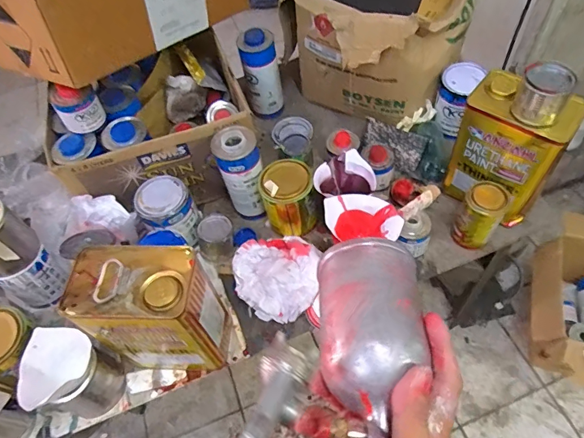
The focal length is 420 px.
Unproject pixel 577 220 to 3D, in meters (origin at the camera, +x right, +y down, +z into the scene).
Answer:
(0.921, 0.005, 1.325)

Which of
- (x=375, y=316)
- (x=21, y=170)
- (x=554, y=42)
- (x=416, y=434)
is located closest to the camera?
(x=416, y=434)

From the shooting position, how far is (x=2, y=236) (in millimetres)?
670

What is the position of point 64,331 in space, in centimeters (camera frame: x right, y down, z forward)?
(-36.6, 18.2, 67.9)

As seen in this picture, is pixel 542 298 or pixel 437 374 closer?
pixel 437 374

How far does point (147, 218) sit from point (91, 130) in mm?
199

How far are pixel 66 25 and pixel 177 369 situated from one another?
58.9 centimetres

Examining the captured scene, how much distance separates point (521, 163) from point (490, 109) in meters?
0.108

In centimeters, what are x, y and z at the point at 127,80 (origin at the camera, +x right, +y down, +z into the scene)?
(-35.4, -29.9, 90.5)

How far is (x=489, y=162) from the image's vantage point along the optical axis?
0.734 m

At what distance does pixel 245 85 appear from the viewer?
108.0cm

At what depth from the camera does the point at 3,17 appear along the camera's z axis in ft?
2.358

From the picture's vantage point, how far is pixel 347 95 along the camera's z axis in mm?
992

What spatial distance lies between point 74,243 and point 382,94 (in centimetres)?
69.9

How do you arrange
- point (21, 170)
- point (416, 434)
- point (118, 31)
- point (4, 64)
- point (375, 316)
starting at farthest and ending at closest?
point (21, 170)
point (4, 64)
point (118, 31)
point (375, 316)
point (416, 434)

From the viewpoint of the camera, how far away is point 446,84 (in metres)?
0.892

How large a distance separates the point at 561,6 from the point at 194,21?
97.4cm

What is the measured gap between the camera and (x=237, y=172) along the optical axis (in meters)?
0.770

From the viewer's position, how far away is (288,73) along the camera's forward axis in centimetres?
110.0

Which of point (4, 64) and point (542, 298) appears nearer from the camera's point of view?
point (4, 64)

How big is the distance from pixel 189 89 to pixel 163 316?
1.866ft

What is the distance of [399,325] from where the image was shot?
0.862 feet

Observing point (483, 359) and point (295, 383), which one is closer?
point (295, 383)
